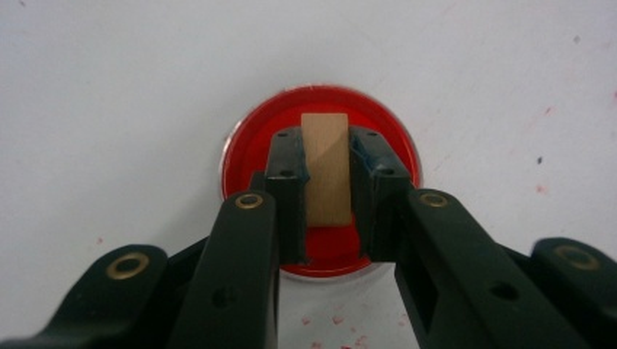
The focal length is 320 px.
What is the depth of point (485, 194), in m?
0.14
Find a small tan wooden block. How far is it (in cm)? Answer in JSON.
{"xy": [325, 127], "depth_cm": 10.6}
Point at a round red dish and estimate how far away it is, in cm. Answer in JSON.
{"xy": [332, 243], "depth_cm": 11.9}
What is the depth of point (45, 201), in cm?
13.6
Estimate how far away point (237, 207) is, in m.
0.07
